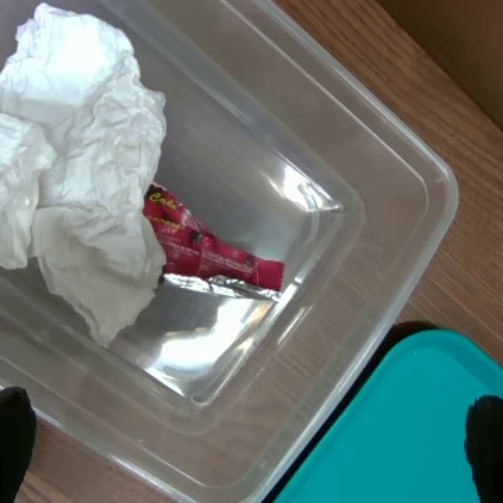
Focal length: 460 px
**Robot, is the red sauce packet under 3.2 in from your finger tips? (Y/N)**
N

